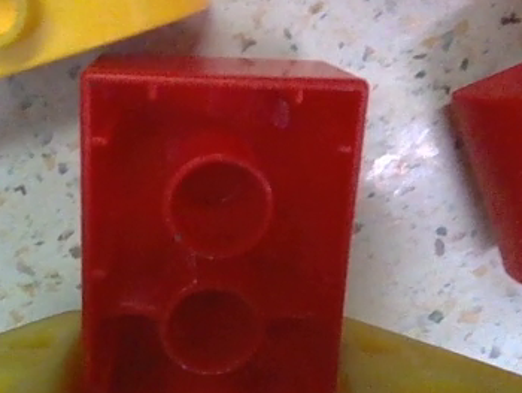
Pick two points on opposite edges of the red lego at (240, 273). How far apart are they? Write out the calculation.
Real span ≈ 3.2 cm
Opposite edges: (84, 273), (345, 273)
Span in the image = 345 - 84 = 261 px
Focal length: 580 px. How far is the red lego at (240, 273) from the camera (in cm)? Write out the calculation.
Distance from the camera = focal length · real span / span in the image = 580 · 3.2 / 261 = 7.1 cm
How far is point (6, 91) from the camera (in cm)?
8.6
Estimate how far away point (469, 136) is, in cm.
8.3
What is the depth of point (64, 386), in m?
0.073
